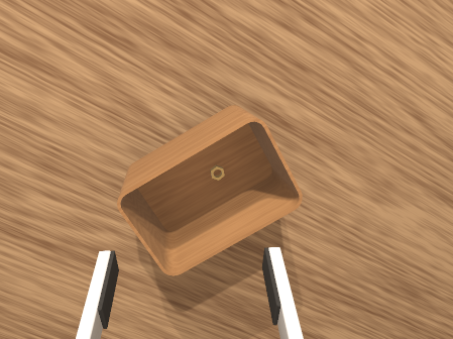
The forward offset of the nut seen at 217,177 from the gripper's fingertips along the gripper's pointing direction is 12 centimeters.
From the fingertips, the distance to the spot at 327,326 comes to 24 centimeters.
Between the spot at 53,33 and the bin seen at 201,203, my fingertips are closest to the bin seen at 201,203.
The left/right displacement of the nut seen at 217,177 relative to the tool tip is 2 centimeters right.
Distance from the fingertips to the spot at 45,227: 18 centimeters.
